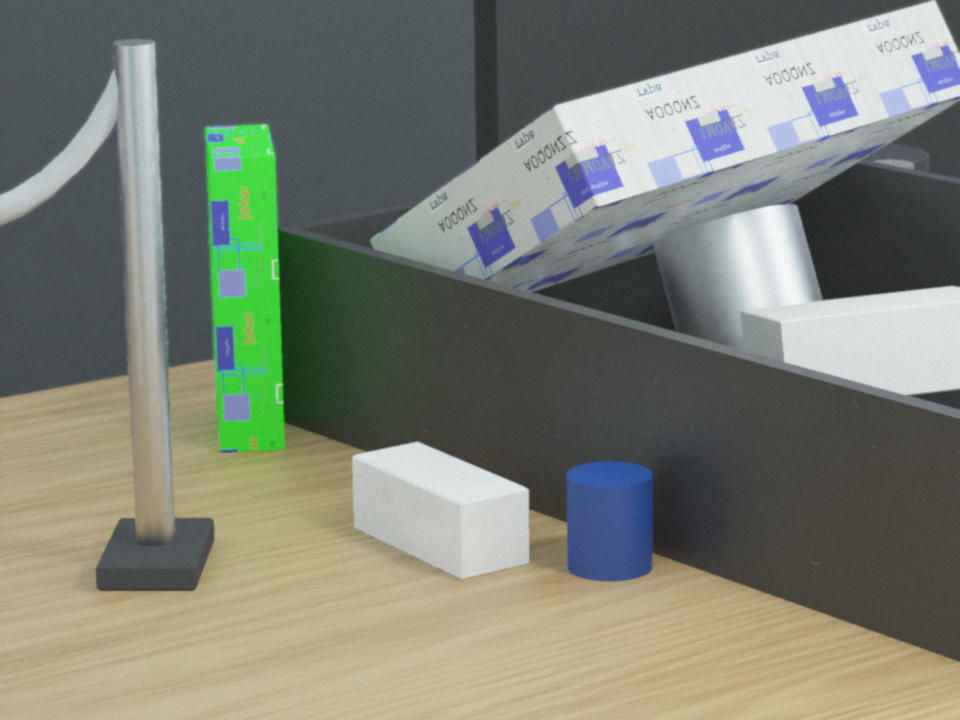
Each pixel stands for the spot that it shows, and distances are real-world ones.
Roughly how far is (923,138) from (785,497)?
226.3 cm

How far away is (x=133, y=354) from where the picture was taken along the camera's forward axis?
1.596 m

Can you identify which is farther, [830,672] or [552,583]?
[552,583]

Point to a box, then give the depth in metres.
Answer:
(682, 152), 1.713 metres

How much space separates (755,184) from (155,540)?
1.467 feet

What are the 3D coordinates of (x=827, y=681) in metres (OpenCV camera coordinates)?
(0.163, 0.151, 1.463)

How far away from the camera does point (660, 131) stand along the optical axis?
1710 millimetres

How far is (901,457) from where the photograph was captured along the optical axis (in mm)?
1490

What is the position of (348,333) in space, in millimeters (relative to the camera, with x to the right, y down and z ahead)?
(-77, -15, 1822)

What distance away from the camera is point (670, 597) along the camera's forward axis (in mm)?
1578

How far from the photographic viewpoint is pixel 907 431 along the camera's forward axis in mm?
1484

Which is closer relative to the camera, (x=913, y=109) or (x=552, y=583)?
(x=552, y=583)

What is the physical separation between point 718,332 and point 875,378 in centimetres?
15.5

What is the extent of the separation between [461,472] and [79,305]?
11.244ft

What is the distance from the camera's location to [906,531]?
1496 mm

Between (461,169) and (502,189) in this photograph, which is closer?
(502,189)

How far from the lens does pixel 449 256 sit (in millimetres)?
1781

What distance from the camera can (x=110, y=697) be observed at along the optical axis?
1.457m
